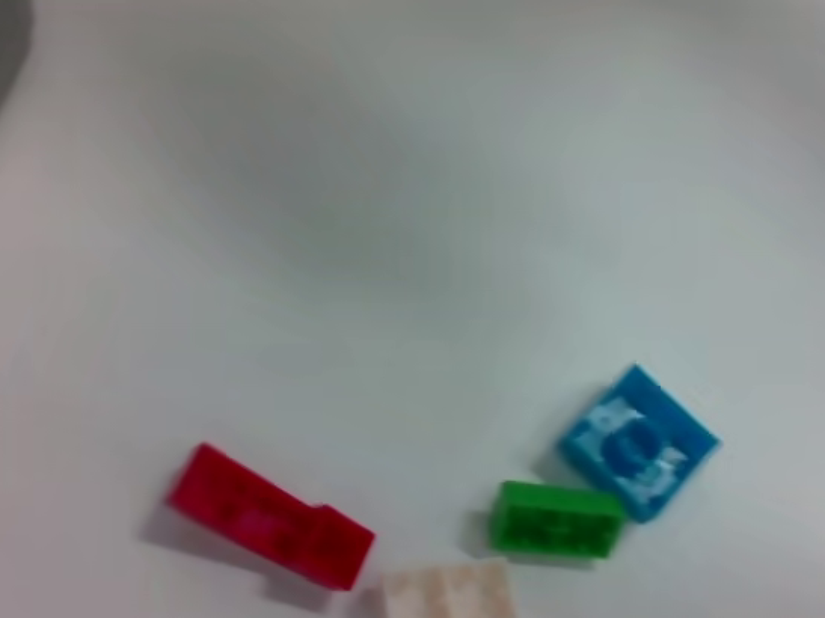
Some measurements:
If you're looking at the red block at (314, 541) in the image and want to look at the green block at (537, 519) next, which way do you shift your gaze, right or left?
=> right
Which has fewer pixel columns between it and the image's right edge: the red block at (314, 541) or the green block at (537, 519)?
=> the green block
